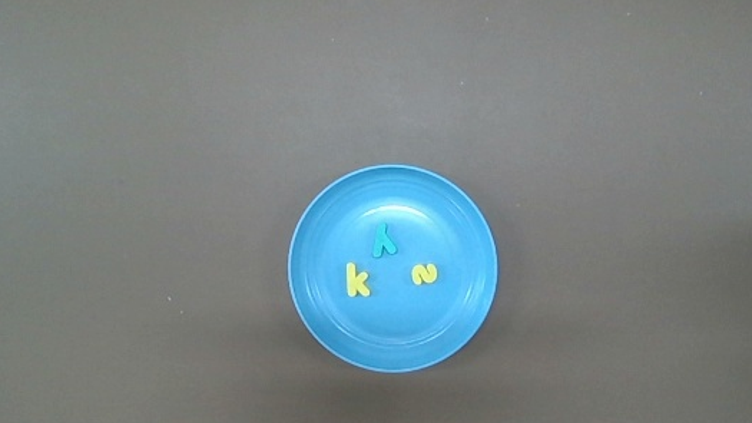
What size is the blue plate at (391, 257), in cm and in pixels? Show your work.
True size ~ 19.7 cm
Edge pixels: (393, 165), (393, 372)
Size in the image = 372 - 165 = 207 px
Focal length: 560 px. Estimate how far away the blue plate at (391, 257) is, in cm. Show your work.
Depth = focal length * true size / size in the image = 560 * 19.7 / 207 = 53.3 cm
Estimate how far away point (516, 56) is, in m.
0.54
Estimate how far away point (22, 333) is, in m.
0.56
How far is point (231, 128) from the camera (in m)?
0.55
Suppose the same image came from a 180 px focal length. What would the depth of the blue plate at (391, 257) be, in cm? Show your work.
Depth = focal length * true size / size in the image = 180 * 19.7 / 207 = 17.1 cm
